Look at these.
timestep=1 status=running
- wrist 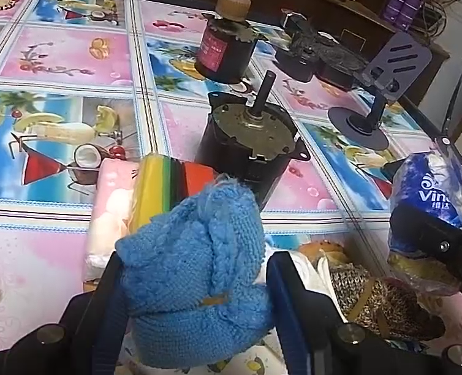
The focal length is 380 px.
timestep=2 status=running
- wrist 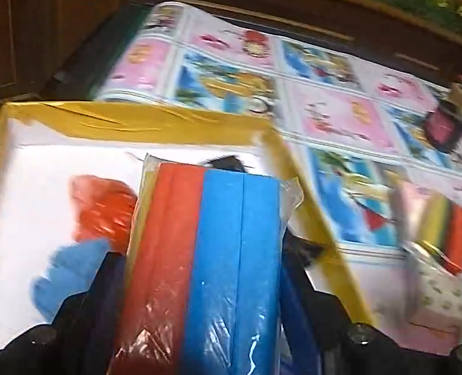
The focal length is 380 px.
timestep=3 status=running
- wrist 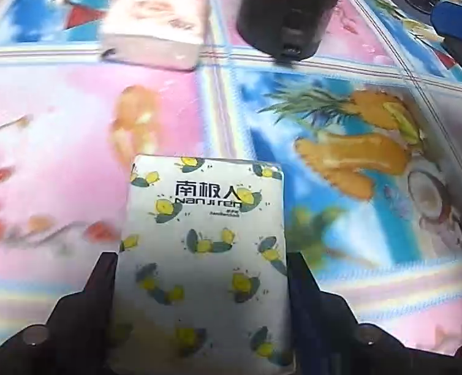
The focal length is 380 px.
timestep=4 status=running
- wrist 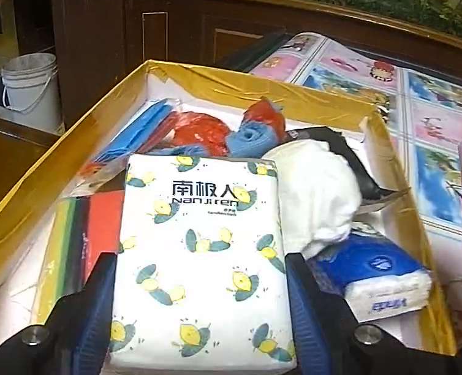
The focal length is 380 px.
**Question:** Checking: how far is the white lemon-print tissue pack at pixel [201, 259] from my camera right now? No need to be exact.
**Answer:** Approximately 11 centimeters

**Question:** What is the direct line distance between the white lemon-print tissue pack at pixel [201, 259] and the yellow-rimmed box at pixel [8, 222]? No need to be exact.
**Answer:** Approximately 14 centimeters

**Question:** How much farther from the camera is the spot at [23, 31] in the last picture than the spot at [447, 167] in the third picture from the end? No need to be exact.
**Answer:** 126 centimeters

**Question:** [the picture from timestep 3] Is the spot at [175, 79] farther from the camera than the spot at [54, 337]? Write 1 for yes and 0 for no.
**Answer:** 1

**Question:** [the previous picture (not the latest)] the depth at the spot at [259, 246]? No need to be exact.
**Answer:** Approximately 12 centimeters

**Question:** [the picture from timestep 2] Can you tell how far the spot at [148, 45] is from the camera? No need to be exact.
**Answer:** Approximately 46 centimeters

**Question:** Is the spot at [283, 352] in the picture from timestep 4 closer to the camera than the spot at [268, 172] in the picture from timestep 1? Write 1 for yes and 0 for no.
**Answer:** 1

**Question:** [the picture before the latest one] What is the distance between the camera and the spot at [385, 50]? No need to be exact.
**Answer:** Approximately 27 centimeters

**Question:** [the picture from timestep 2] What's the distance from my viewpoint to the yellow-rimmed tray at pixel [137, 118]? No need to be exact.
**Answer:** Approximately 30 centimeters

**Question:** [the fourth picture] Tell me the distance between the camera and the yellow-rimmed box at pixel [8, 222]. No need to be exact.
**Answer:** Approximately 18 centimeters

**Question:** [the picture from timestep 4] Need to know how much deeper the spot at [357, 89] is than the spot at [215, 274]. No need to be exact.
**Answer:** Approximately 39 centimeters

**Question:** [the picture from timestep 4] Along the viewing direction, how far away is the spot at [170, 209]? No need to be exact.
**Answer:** Approximately 12 centimeters

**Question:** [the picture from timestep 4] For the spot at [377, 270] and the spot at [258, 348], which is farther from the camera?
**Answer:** The spot at [377, 270]

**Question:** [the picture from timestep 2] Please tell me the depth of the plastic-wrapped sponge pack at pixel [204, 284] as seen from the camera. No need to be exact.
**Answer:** Approximately 11 centimeters

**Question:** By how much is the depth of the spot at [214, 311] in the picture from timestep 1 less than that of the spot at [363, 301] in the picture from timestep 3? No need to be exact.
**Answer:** 4 centimeters

